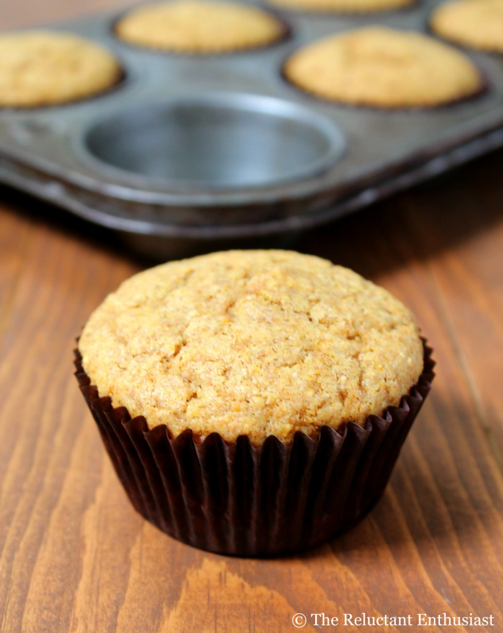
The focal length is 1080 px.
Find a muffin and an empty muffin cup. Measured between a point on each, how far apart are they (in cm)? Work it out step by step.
Muffin: at (254, 395), depth ≈ 18.7 cm
Empty muffin cup: at (217, 141), depth ≈ 33.1 cm
Gap across the image ≈ 6.8 cm
Depth gap = 33.1 − 18.7 = 14.4 cm
Distance = √(gap across the image² + depth gap²) = √(6.8² + 14.4²) = 15.9 cm
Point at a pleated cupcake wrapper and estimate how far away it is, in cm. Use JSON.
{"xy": [254, 476], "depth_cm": 18.9}
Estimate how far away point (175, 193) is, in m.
0.26
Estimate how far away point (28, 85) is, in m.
0.32
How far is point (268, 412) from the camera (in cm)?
18.6
